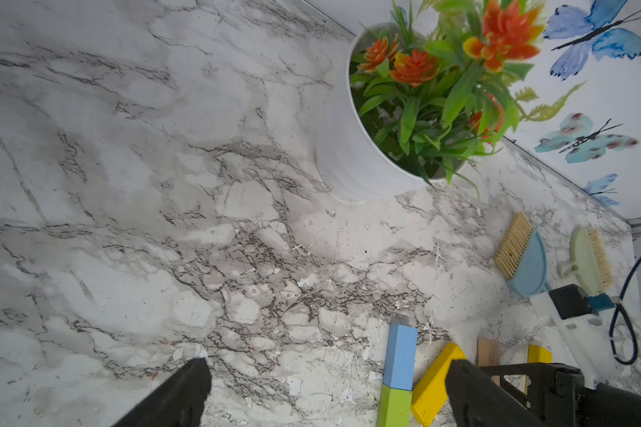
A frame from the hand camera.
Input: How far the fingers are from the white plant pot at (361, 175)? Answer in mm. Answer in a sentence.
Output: The distance from the fingertips to the white plant pot at (361, 175) is 153 mm.
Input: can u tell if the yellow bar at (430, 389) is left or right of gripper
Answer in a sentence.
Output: To center on the yellow bar at (430, 389), the arm must translate right.
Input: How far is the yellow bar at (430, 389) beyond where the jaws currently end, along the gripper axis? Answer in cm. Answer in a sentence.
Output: Moving straight along its axis, the tool tip reaches the level of the yellow bar at (430, 389) after 11.2 cm.
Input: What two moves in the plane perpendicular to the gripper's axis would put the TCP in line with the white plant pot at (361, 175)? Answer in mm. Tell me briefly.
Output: Shift 30 mm to the right and 28 mm up.
